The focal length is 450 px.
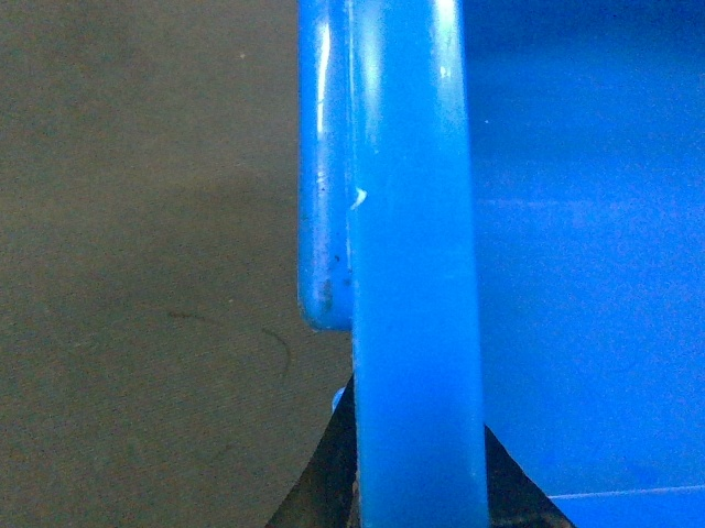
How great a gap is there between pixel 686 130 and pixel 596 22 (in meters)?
0.076

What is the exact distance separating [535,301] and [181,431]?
0.248 metres

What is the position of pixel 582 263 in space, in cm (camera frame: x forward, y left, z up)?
(23.0, -11.3, 0.6)

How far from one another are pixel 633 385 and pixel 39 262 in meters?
0.415

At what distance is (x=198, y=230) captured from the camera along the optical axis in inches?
14.83

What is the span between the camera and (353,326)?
2.49 inches

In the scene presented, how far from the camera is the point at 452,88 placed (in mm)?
62

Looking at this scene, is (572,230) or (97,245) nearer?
(572,230)

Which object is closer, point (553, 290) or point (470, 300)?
point (470, 300)

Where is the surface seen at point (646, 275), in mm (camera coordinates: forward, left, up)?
(232, -148, -1)

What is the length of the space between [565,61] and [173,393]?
12.64 inches

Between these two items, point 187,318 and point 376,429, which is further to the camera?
point 187,318

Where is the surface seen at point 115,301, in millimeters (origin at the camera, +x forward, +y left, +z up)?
(341, 190, -21)

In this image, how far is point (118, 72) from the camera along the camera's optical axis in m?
0.439

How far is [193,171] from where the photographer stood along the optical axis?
1.326ft

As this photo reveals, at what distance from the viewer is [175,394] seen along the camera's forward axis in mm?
317

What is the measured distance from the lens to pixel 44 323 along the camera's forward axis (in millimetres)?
326

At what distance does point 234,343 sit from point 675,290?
0.285m

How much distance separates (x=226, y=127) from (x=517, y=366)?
0.351 metres

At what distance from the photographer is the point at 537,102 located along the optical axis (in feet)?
0.762

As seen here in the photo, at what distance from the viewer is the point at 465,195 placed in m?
0.061

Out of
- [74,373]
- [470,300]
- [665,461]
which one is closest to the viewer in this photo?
[470,300]

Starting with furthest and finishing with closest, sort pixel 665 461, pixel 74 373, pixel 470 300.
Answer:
1. pixel 74 373
2. pixel 665 461
3. pixel 470 300
